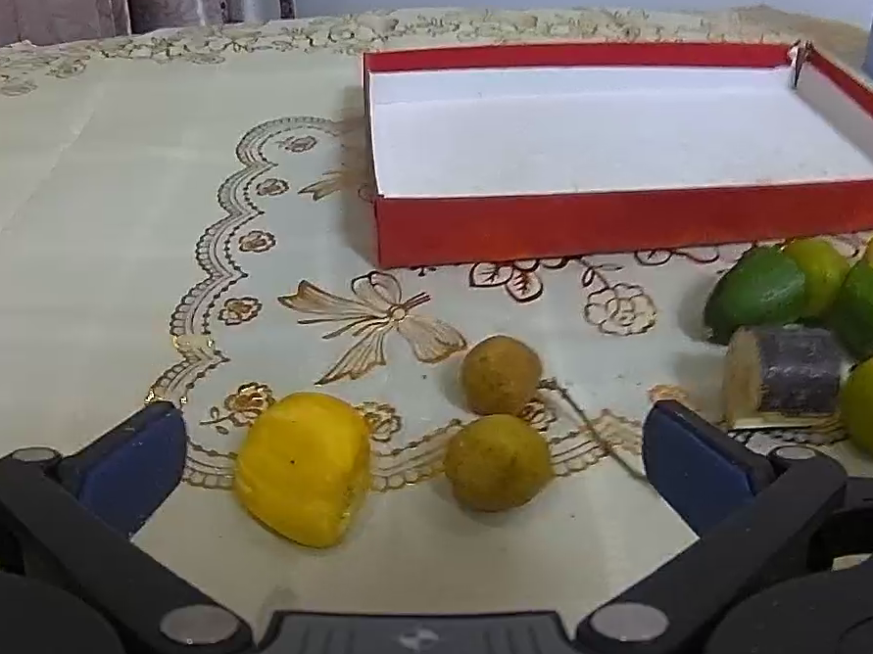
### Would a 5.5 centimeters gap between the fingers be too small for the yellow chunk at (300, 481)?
No

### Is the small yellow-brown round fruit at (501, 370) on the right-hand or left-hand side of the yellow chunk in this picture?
Right

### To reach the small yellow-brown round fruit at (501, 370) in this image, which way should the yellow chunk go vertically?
Up

